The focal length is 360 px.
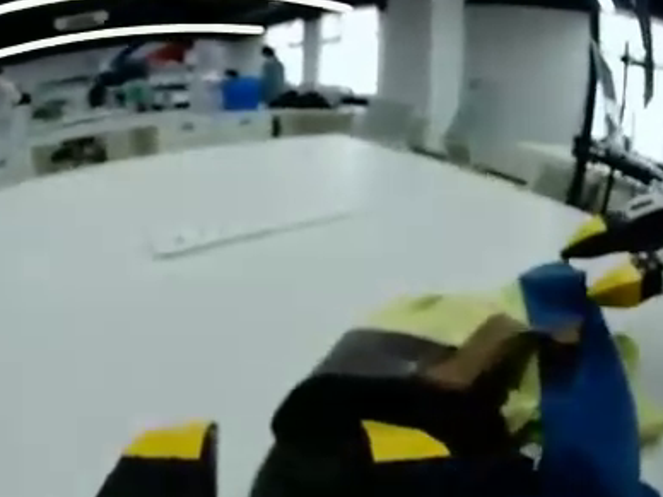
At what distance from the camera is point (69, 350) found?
19.0cm

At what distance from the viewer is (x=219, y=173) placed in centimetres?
64.3

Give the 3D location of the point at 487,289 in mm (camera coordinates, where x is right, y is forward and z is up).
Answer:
(144, 311, -35)

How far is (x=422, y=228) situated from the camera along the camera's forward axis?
0.44 m

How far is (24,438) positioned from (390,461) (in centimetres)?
18.8

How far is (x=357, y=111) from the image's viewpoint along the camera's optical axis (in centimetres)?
269.7

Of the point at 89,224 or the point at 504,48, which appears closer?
the point at 89,224

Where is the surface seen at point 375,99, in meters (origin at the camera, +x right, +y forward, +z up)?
(0.321, 2.354, 1.021)

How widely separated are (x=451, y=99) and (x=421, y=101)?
442mm

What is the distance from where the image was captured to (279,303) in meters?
0.27

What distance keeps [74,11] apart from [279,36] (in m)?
3.60

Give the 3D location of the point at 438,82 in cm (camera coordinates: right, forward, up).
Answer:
(131.8, 390.2, 197.0)

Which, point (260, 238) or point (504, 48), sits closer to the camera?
point (260, 238)

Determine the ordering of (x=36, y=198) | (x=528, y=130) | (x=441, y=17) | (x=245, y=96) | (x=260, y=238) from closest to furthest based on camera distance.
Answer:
(x=260, y=238)
(x=36, y=198)
(x=245, y=96)
(x=441, y=17)
(x=528, y=130)

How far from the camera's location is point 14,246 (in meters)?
0.33

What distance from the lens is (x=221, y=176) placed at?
61.4 cm

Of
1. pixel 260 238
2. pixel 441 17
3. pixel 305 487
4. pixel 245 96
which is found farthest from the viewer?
pixel 441 17

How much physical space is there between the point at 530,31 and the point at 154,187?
514.1 cm

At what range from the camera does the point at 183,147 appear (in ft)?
6.73

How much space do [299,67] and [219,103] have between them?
3760 mm

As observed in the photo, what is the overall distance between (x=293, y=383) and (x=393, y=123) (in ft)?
8.43

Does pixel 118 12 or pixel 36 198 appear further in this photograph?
pixel 118 12

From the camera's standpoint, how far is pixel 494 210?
54.5cm
